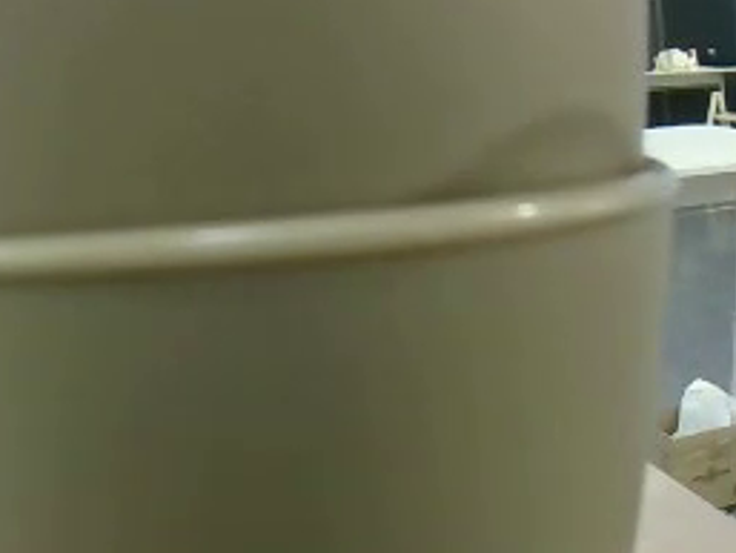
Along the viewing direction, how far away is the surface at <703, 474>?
Somewhere near 219.7 cm.
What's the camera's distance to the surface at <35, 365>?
Approximately 6.0 cm.
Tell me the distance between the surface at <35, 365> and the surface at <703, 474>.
230.7 cm or so.
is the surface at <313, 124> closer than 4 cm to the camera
no
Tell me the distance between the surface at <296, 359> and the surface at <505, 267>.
About 1.4 cm apart.
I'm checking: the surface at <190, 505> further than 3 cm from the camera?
yes
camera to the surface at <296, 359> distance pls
Approximately 6.1 cm.
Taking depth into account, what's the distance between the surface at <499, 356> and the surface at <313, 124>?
Straight line: 1.8 cm.
